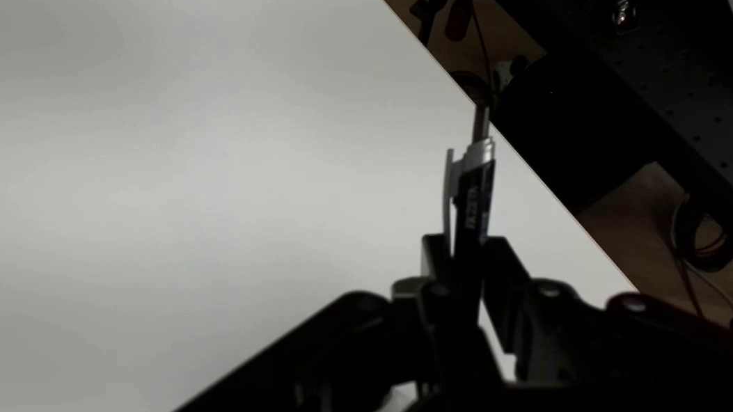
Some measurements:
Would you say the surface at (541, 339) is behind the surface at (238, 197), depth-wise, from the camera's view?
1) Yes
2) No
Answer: 2
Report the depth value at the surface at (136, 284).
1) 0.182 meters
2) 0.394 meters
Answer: 2
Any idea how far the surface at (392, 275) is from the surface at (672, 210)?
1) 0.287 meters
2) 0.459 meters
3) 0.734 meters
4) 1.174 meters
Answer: 4
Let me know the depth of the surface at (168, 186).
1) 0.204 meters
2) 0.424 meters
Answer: 2
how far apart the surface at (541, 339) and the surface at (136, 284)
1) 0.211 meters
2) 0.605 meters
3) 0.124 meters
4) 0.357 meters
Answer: 4
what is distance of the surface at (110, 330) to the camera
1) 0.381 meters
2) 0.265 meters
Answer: 1
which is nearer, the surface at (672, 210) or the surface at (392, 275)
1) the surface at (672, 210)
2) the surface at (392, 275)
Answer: 2
